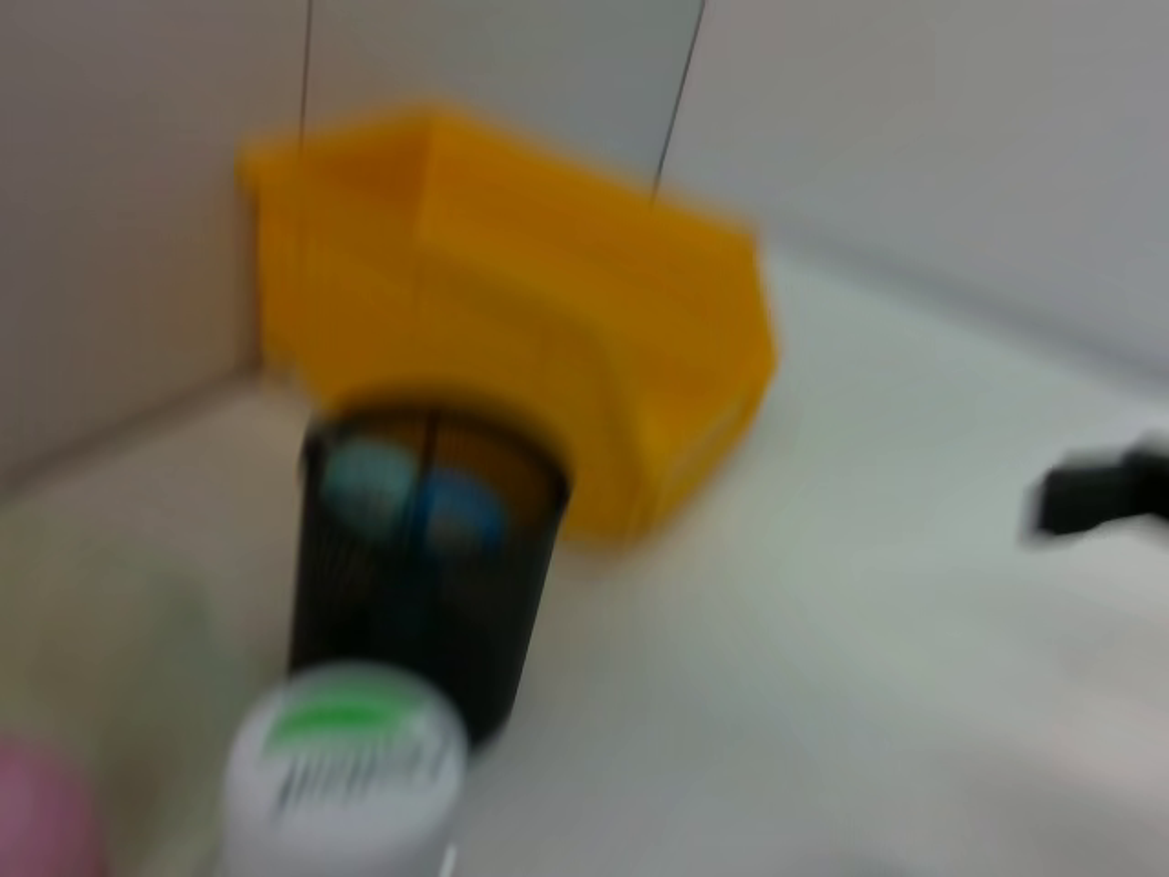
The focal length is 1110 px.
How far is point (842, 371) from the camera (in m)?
0.628
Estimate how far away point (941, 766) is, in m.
0.398
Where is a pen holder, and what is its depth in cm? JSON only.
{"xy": [424, 567], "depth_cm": 31.5}
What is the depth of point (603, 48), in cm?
70.0
